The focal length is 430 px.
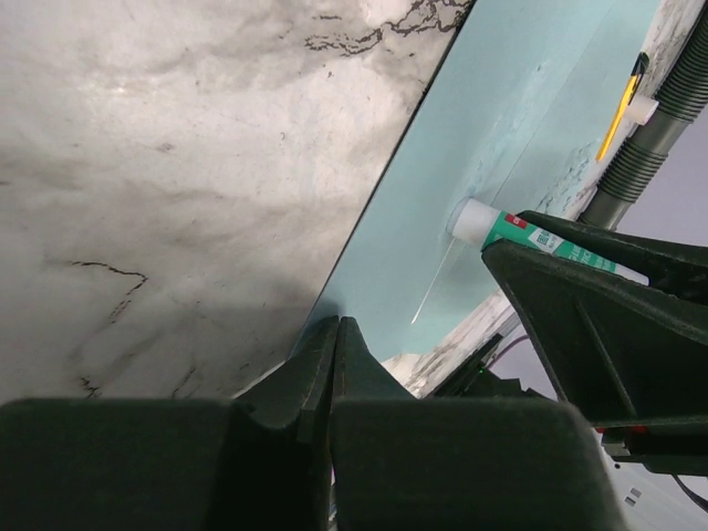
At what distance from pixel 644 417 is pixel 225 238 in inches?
6.26

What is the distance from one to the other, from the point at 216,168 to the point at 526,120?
15.2 cm

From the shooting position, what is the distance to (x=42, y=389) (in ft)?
0.246

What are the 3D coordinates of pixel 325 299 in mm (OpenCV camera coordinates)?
(-10, 9, 138)

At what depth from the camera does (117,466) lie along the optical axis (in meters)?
0.030

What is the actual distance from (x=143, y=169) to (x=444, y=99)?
0.284 ft

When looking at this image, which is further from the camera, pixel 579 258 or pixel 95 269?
pixel 579 258

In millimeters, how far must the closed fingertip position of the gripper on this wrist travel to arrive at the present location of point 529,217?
96

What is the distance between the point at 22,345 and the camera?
0.067 m

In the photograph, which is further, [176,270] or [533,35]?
[533,35]

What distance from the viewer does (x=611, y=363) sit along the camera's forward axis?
15.9 cm

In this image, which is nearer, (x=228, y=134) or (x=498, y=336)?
(x=228, y=134)

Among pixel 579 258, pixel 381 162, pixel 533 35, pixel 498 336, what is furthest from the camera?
pixel 498 336

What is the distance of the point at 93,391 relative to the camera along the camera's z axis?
85 mm

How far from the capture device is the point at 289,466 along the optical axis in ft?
0.169

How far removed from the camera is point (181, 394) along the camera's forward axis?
108 millimetres

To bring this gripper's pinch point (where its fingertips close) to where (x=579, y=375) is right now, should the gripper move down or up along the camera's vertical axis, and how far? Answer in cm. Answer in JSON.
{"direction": "down", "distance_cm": 2.3}

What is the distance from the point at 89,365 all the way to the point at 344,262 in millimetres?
73

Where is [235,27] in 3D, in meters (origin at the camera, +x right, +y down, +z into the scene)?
(-0.018, -0.036, 0.064)

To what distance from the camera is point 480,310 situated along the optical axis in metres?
0.387

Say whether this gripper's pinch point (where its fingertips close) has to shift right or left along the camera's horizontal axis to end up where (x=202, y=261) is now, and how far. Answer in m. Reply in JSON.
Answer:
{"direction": "left", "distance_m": 0.024}

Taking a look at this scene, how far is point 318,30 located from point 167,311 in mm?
61

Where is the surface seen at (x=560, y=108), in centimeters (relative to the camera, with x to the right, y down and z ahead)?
(10.1, -8.0, 21.4)

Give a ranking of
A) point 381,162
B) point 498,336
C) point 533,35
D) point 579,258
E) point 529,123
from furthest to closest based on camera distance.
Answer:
point 498,336 > point 529,123 > point 579,258 > point 533,35 > point 381,162

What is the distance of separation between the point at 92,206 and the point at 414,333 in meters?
0.199

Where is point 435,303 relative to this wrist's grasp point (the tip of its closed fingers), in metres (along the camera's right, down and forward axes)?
(0.050, -0.001, 0.091)

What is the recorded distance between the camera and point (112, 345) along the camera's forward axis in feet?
0.267
